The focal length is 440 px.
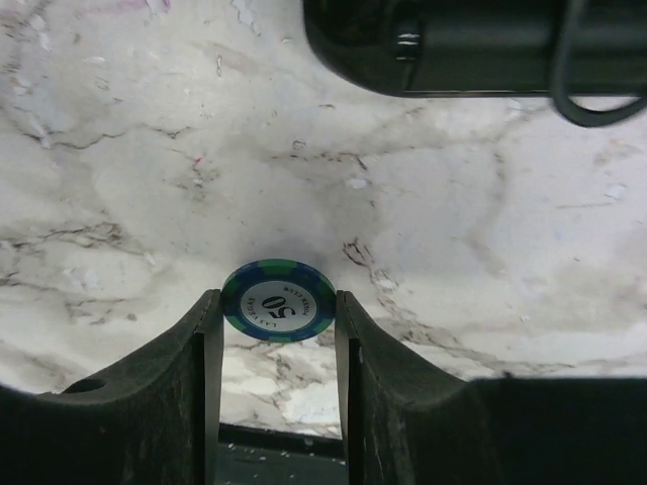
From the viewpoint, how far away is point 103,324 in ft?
0.606

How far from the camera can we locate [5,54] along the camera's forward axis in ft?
0.392

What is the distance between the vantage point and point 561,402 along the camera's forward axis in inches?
1.33

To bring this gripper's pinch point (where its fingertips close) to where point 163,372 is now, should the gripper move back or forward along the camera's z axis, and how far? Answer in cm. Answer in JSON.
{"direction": "back", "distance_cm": 6.9}

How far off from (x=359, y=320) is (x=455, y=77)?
63 millimetres

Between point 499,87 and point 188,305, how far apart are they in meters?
0.136

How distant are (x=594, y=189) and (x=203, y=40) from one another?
12.9 centimetres

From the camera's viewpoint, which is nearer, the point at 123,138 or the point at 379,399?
the point at 379,399

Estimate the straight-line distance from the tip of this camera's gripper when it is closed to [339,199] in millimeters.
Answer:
39

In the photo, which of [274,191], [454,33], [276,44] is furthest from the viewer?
[274,191]

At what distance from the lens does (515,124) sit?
133 mm

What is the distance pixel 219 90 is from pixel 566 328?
0.162 metres

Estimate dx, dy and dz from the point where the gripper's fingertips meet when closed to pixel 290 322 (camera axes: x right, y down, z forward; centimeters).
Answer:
(0.2, 0.8, 0.4)

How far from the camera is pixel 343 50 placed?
97mm

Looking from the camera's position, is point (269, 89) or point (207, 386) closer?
point (207, 386)

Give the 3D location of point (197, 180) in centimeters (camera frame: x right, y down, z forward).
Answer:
(-4.2, -2.1, 14.4)

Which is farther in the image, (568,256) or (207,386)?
(568,256)

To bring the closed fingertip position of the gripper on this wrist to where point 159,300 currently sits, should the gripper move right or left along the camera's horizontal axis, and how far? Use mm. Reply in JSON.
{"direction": "left", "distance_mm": 54}

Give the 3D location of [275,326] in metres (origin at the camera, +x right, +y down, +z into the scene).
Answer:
(-0.017, 0.030, 0.154)

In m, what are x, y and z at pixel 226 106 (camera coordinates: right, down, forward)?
(-0.029, -0.040, 0.129)

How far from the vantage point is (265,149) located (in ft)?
0.450

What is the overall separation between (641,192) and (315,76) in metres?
0.111

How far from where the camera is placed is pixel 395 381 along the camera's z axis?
7.4cm

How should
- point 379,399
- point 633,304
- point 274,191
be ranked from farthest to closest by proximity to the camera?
point 633,304 → point 274,191 → point 379,399

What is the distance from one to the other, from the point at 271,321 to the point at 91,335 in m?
0.094

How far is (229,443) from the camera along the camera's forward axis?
0.783 feet

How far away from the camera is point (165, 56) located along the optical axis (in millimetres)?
121
